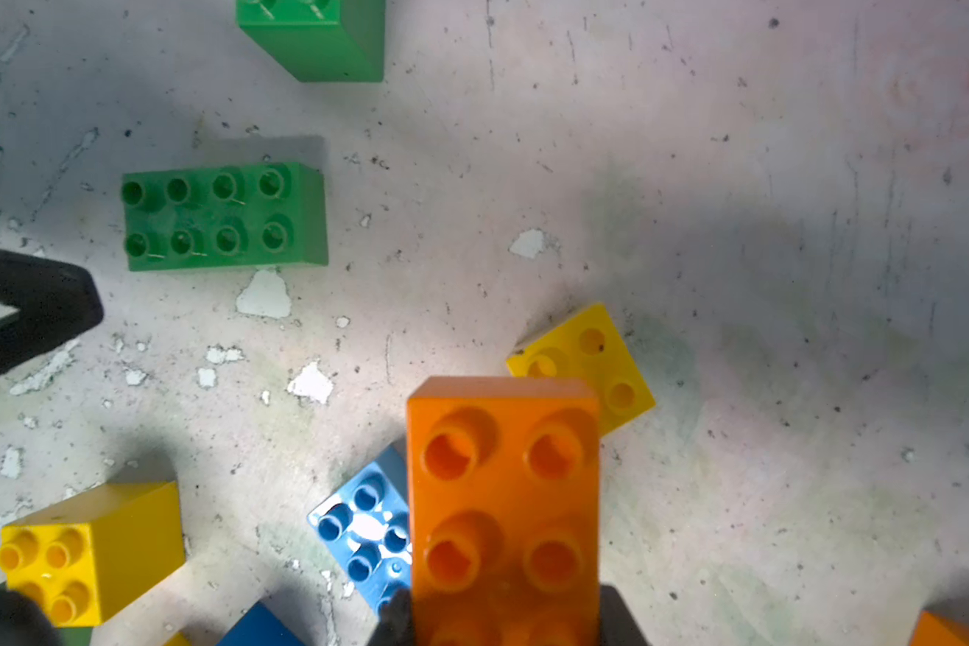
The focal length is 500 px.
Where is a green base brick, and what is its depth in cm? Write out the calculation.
Position in the image: (204, 219)
Opposite edges: (125, 224), (325, 212)
Size in the image = √((325 − 125)² + (224 − 212)²) = 200 px
Physical size ≈ 6.6 cm
Depth = focal length × physical size ÷ size in the image = 500 × 6.6 ÷ 200 = 16.5 cm
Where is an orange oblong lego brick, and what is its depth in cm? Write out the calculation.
Position in the image: (504, 436)
Opposite edges: (414, 564), (597, 564)
Size in the image = 597 − 414 = 183 px
Physical size ≈ 2.9 cm
Depth = focal length × physical size ÷ size in the image = 500 × 2.9 ÷ 183 = 7.9 cm
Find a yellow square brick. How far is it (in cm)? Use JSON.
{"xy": [582, 350], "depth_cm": 13.8}
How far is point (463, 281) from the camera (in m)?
0.18
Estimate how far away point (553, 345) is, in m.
0.14
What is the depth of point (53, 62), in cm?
19.0
